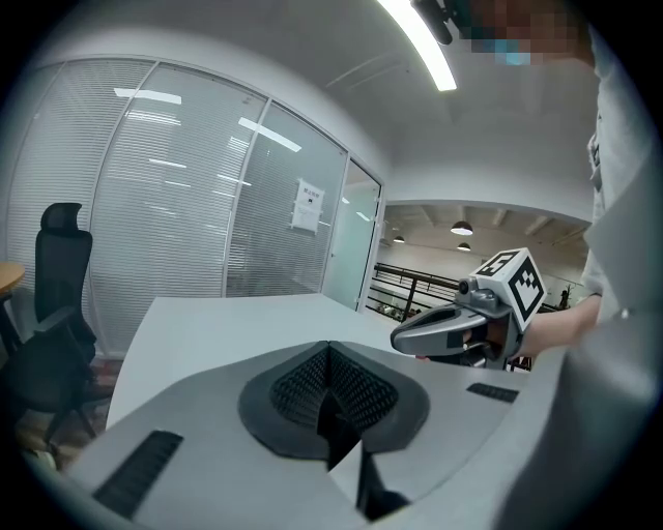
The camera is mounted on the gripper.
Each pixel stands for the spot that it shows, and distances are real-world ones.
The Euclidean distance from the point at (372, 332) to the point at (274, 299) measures 54 cm.
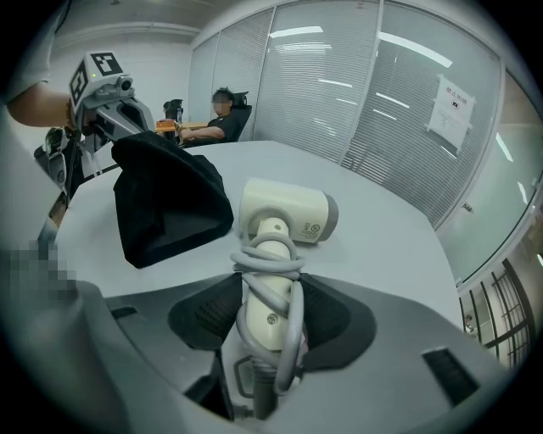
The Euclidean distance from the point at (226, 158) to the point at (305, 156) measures 37 cm.
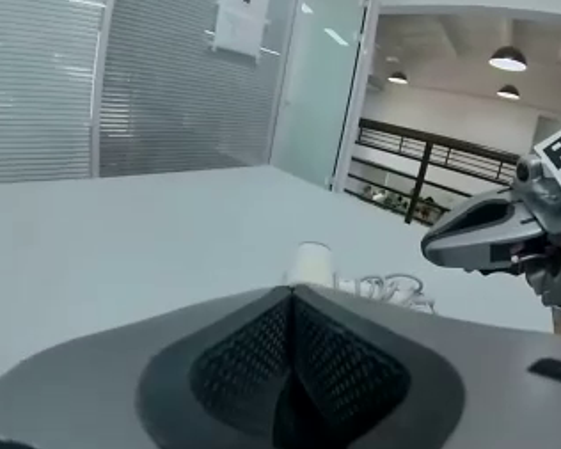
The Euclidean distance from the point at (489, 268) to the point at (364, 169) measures 272 cm.
